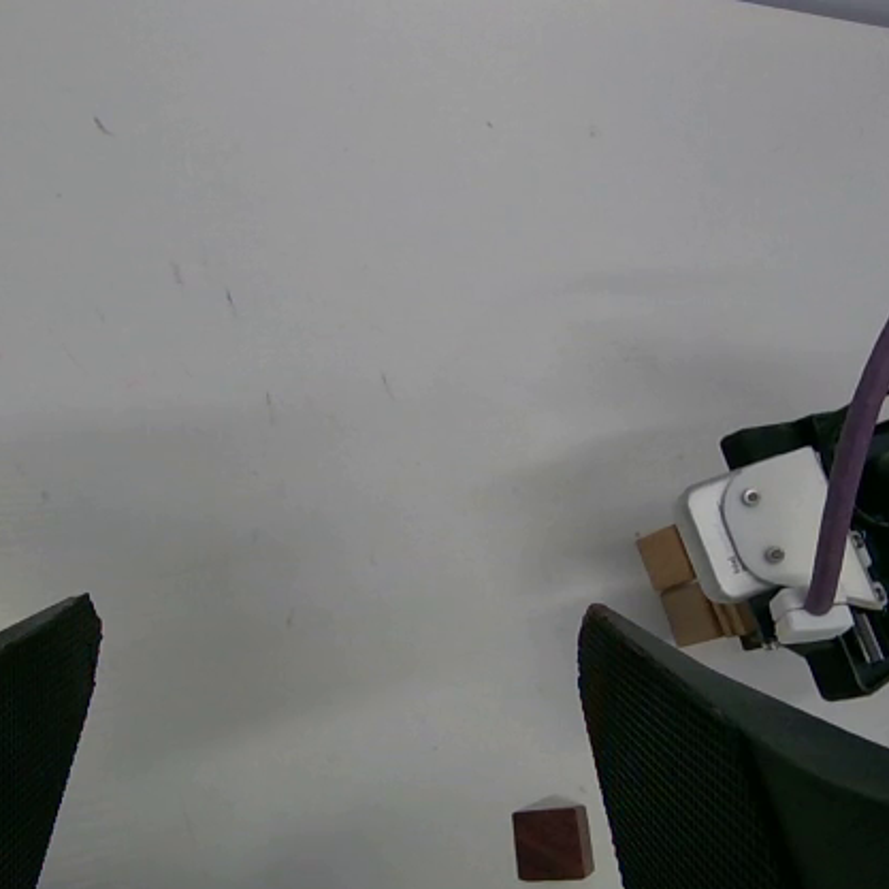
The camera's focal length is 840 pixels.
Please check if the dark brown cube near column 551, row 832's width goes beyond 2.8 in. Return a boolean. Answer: false
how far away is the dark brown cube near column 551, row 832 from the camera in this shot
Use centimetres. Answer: 38 cm
